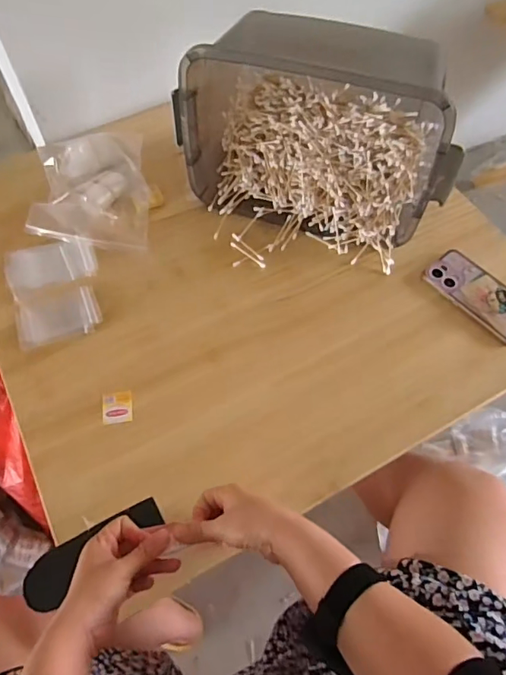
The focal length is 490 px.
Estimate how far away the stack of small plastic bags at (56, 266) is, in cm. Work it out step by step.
Edge pixels: (5, 277), (95, 253)
Real span ~ 14.4 cm
Span in pixels = sqrt((95 - 5)**2 + (277 - 253)**2) = 93 px
Distance from the camera = focal length * real span / span in pixels = 490 * 14.4 / 93 = 75.9 cm
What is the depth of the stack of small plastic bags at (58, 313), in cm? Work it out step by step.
Edge pixels: (16, 327), (99, 306)
Real span ~ 12.7 cm
Span in pixels = sqrt((99 - 16)**2 + (327 - 306)**2) = 86 px
Distance from the camera = focal length * real span / span in pixels = 490 * 12.7 / 86 = 72.4 cm
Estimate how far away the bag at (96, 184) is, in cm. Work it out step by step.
Edge pixels: (27, 218), (148, 218)
Real span ~ 20.3 cm
Span in pixels = 148 - 27 = 121 px
Distance from the camera = focal length * real span / span in pixels = 490 * 20.3 / 121 = 82.2 cm
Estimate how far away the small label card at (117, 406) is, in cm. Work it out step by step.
Edge pixels: (117, 392), (117, 424)
Real span ~ 4.2 cm
Span in pixels = 424 - 392 = 32 px
Distance from the camera = focal length * real span / span in pixels = 490 * 4.2 / 32 = 64.3 cm
